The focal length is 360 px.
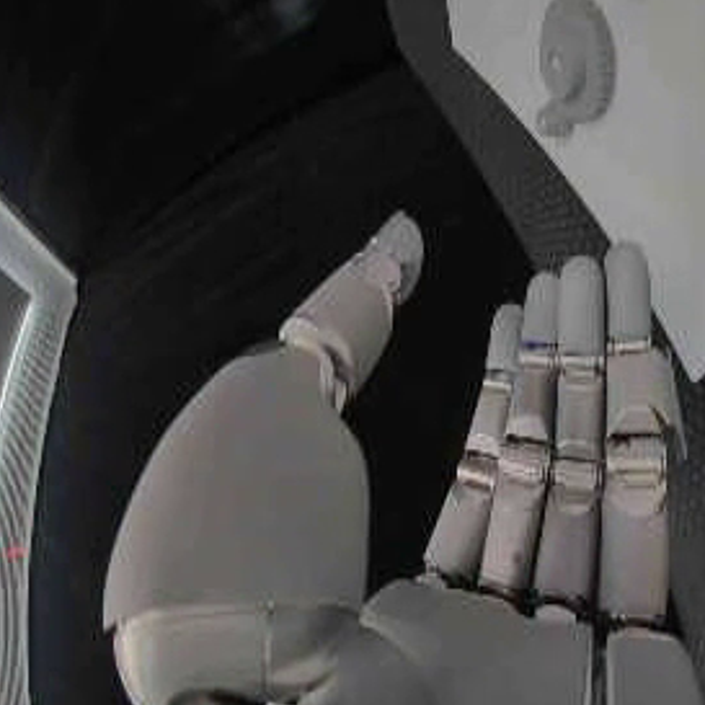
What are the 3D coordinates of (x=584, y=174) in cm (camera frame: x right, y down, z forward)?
(15.4, -10.1, 19.7)

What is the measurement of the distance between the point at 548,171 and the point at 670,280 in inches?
5.70

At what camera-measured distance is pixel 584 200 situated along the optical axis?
0.21 meters

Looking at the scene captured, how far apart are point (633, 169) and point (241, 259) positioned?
4.383ft

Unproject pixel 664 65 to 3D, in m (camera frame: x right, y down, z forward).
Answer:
(0.128, -0.104, 0.095)

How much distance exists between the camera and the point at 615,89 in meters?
0.13

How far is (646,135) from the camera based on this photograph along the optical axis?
0.12 meters

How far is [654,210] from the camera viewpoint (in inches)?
5.36

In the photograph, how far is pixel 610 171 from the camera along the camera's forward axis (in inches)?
6.51

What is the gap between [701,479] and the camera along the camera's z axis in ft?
0.46

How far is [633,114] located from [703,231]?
0.06m

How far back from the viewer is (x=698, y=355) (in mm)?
127

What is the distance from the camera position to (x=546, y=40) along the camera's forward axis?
6.15 inches

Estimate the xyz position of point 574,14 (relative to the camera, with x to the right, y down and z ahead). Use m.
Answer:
(0.108, -0.146, 0.130)

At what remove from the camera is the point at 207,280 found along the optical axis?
1335mm

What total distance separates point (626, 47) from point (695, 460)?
0.638ft

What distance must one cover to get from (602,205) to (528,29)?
0.12 metres

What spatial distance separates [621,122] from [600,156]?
0.104 feet
